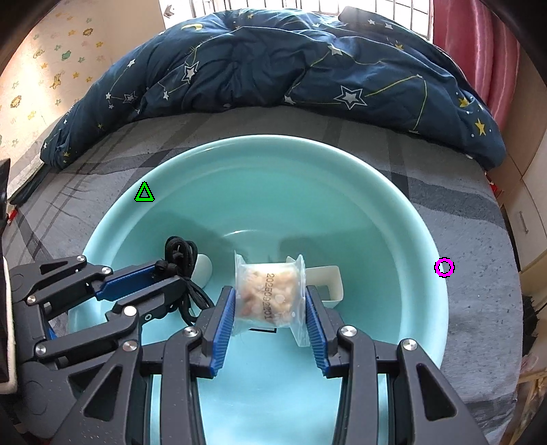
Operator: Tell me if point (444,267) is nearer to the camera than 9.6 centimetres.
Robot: No
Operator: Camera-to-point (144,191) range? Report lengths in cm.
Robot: About 17.3 centimetres
